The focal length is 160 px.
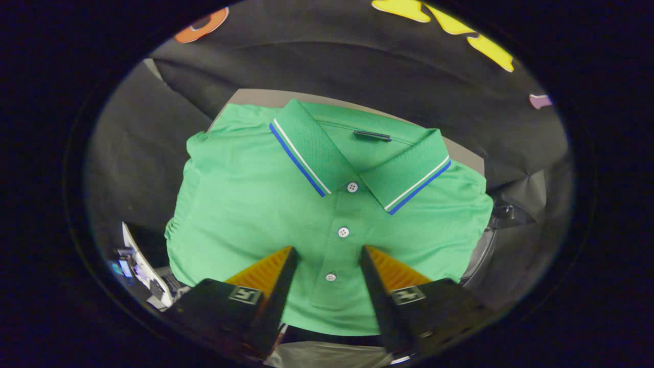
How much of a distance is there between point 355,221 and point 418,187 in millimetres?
65

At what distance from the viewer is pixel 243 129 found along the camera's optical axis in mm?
132

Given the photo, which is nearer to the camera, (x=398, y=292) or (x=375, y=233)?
(x=398, y=292)

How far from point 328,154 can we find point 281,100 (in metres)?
0.09

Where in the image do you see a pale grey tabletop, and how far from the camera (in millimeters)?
(255, 96), 142 millimeters

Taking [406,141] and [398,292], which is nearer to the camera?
[398,292]

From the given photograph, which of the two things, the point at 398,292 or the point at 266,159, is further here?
the point at 266,159

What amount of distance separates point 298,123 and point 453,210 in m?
0.18

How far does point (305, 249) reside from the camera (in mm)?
121

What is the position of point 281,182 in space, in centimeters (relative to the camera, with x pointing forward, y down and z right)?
(12.8, -0.3, -4.0)

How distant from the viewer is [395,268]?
98 mm

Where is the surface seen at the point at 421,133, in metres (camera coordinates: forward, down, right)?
(0.144, -0.063, 0.094)

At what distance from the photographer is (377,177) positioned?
131 mm

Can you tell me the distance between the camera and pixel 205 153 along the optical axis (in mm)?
123

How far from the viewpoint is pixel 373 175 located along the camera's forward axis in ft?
0.43

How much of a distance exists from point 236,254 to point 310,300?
3.24 inches

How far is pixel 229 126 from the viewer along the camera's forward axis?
0.13 m

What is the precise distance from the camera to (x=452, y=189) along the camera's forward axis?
0.14 metres
